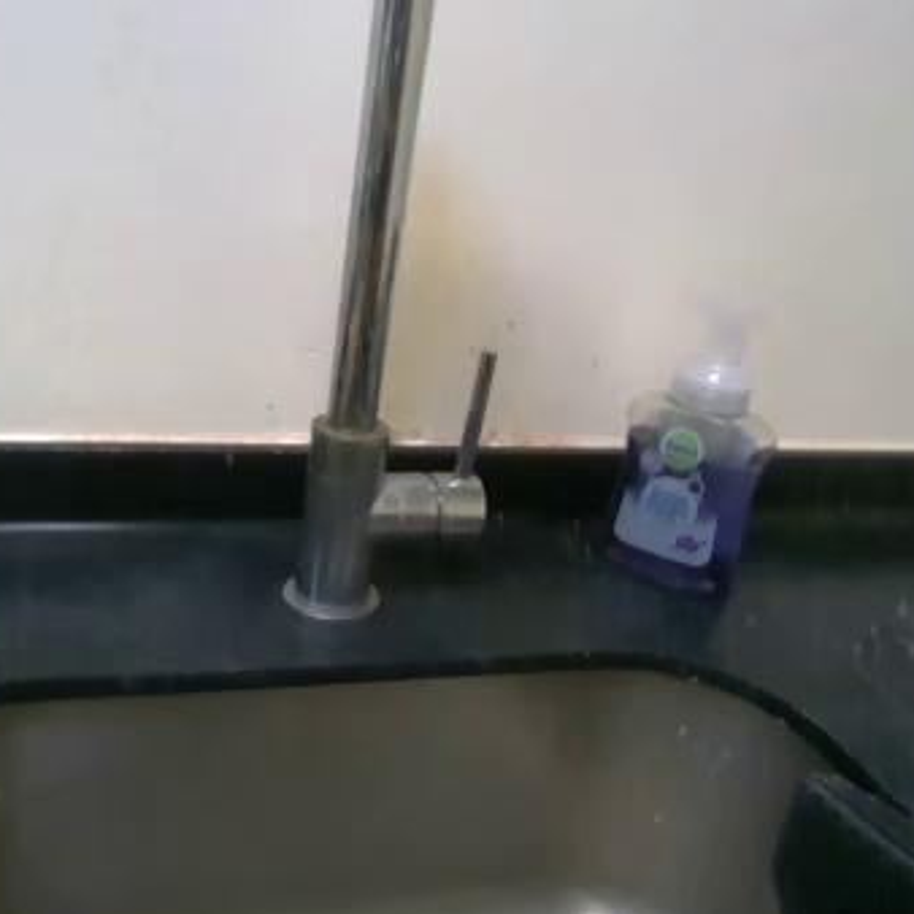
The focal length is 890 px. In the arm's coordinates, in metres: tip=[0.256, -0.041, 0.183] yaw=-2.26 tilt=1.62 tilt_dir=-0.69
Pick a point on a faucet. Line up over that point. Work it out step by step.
Faucet: pixel (366, 501)
Spot straight below the gripper: below the image
Error right in the image ≈ 0.010 m
Error up in the image ≈ 0.297 m
Image right, in the arm's axes = (cos(yaw), sin(yaw)) = (cos(-2.26), sin(-2.26)) = (-0.636, -0.772)
Image up, in the arm's axes = (-sin(yaw), cos(yaw)) = (0.772, -0.636)
Move = error right × image right + error up × image up = 0.010 × (-0.636, -0.772) + 0.297 × (0.772, -0.636) = (0.223, -0.197) m
Goal = tip + move = (0.256, -0.041) + (0.223, -0.197) = (0.479, -0.238) m
Length of the move = √(0.223² + (-0.197)²) = 0.298 m
Lined up already (within 0.02 m)? 0.298 ≥ 0.02, so no
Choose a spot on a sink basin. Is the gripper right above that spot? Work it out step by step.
Sink basin: pixel (488, 823)
Spot straight below the gripper: below the image
Error right in the image ≈ 0.082 m
Error up in the image ≈ 0.258 m
Image right, in the arm's axes = (cos(yaw), sin(yaw)) = (cos(-2.26), sin(-2.26)) = (-0.636, -0.772)
Image up, in the arm's axes = (-sin(yaw), cos(yaw)) = (0.772, -0.636)
Move = error right × image right + error up × image up = 0.082 × (-0.636, -0.772) + 0.258 × (0.772, -0.636) = (0.147, -0.227) m
Goal = tip + move = (0.256, -0.041) + (0.147, -0.227) = (0.403, -0.268) m
Length of the move = √(0.147² + (-0.227)²) = 0.270 m
Lined up (within 0.02 m)? 0.270 ≥ 0.02, so no
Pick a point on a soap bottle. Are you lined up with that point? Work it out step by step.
Soap bottle: pixel (704, 444)
Spot straight below the gripper: below the image
Error right in the image ≈ 0.197 m
Error up in the image ≈ 0.377 m
Image right, in the arm's axes = (cos(yaw), sin(yaw)) = (cos(-2.26), sin(-2.26)) = (-0.636, -0.772)
Image up, in the arm's axes = (-sin(yaw), cos(yaw)) = (0.772, -0.636)
Move = error right × image right + error up × image up = 0.197 × (-0.636, -0.772) + 0.377 × (0.772, -0.636) = (0.166, -0.392) m
Goal = tip + move = (0.256, -0.041) + (0.166, -0.392) = (0.422, -0.433) m
Length of the move = √(0.166² + (-0.392)²) = 0.426 m
Lined up (within 0.02 m)? 0.426 ≥ 0.02, so no
